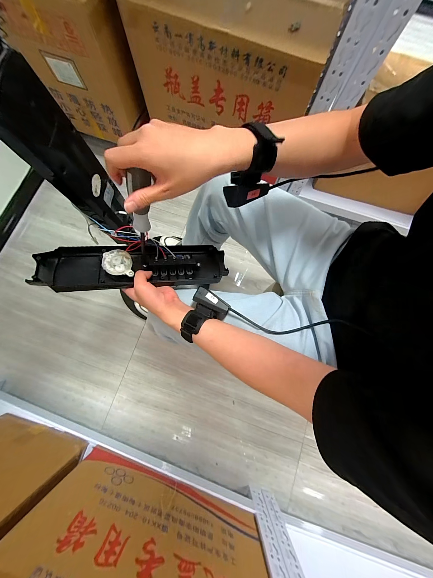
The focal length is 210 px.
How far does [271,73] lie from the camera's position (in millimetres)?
582

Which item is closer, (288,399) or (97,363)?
(288,399)

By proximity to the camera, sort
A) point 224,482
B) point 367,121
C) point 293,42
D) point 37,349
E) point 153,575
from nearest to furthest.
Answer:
point 367,121, point 153,575, point 293,42, point 224,482, point 37,349

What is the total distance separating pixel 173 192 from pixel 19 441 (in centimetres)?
85.4

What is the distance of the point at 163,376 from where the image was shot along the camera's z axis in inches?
36.49

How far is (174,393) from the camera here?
0.911m

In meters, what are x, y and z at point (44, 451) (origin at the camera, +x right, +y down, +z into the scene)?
(-0.510, 0.482, 0.628)

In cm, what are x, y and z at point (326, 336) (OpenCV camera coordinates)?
(19.5, 8.3, 37.4)

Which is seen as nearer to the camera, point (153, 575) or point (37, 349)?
point (153, 575)

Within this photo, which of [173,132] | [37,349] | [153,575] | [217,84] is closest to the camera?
[173,132]

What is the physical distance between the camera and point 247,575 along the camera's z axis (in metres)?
0.509

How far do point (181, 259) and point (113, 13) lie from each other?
82.2 centimetres

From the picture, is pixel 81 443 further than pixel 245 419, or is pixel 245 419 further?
pixel 245 419

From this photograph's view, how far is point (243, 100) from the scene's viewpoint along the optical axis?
68.5 centimetres

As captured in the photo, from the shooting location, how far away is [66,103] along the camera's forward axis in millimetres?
923

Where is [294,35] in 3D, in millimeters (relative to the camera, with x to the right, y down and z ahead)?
(198, -642, 537)

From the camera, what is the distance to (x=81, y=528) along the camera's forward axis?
463 millimetres

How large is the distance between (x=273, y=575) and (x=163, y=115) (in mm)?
1528

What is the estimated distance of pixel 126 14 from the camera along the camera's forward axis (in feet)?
2.021

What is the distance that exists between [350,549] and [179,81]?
1670mm

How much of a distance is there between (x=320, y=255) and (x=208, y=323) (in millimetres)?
273

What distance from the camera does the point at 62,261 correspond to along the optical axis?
1.353 ft

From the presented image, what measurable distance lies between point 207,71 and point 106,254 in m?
0.674
